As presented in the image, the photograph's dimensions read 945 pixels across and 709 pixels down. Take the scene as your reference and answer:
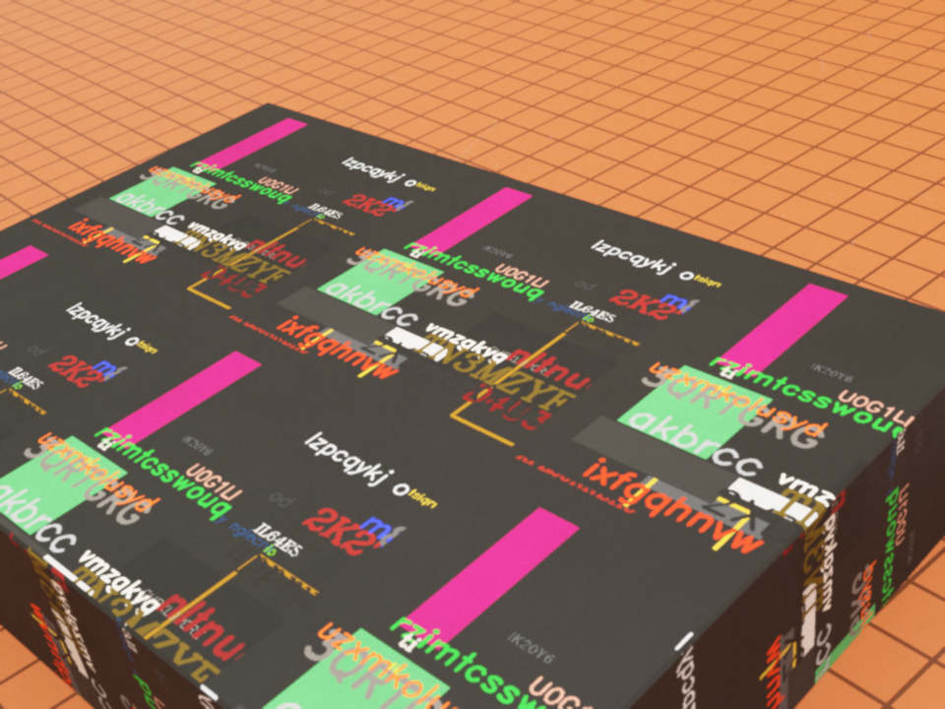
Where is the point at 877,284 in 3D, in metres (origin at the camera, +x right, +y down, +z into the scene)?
(0.133, -0.023, 0.425)

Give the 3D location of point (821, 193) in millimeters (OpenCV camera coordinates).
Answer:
(129, -60, 480)

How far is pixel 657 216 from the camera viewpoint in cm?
48.1

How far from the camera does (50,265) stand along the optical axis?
393 millimetres

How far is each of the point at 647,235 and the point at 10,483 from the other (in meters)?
0.180

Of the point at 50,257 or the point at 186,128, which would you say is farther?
the point at 186,128

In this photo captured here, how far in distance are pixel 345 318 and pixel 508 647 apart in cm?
12.9

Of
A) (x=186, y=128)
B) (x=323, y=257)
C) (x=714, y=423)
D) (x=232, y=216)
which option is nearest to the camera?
(x=714, y=423)

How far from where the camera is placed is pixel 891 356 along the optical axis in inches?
11.93

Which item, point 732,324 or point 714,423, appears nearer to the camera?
point 714,423

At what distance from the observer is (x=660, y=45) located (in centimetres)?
61.8

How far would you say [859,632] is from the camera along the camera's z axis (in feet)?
0.994

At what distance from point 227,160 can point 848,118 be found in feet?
0.833

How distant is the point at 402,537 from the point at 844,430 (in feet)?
0.324

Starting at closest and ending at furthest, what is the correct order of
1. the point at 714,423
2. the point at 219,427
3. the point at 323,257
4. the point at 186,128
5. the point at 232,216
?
the point at 714,423 → the point at 219,427 → the point at 323,257 → the point at 232,216 → the point at 186,128

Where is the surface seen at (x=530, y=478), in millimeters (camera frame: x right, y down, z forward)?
(13, 27, 283)

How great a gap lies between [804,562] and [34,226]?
271 mm

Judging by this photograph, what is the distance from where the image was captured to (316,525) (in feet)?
0.914

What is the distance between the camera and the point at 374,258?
0.372 metres

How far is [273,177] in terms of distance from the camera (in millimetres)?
425

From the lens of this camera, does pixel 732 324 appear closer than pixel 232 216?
Yes

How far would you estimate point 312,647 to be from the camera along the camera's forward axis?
24.9 cm

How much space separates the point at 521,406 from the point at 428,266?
7.4 centimetres
